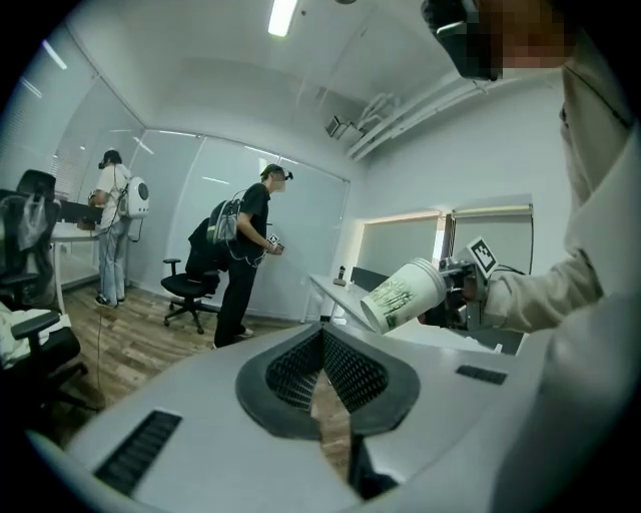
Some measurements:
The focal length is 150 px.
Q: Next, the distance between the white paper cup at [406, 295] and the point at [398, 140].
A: 8.3 feet.
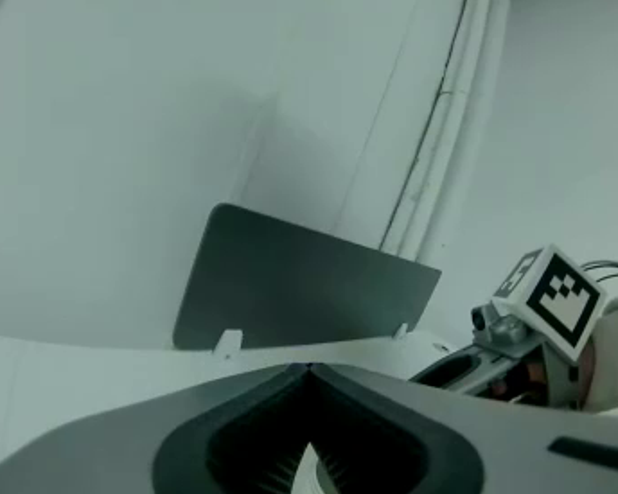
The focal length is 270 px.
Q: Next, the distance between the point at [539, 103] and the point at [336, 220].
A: 3.4 feet.
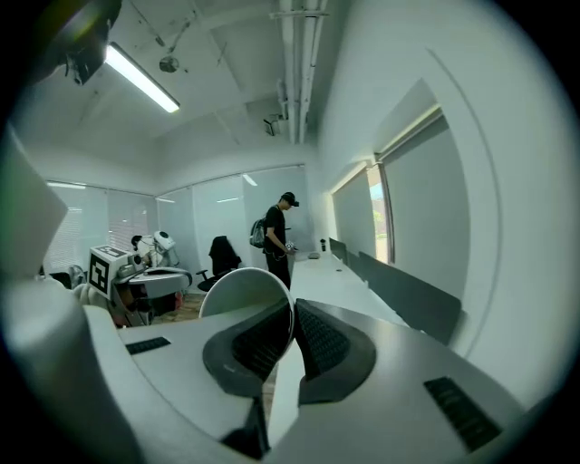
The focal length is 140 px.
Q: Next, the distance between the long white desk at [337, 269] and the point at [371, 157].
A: 3.8 feet.
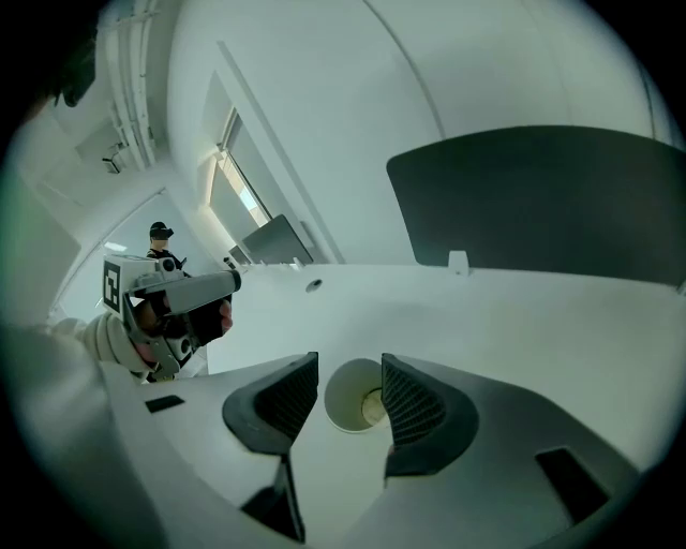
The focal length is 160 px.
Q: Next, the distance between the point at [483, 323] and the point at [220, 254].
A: 9.0 feet.
